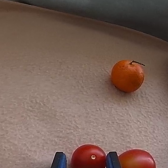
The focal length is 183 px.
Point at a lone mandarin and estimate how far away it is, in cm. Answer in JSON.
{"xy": [128, 76], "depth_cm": 18.5}
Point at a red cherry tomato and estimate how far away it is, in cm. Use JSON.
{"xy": [88, 161], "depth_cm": 11.6}
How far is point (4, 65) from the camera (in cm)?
16.5
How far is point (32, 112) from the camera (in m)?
0.144
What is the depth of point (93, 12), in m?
0.252
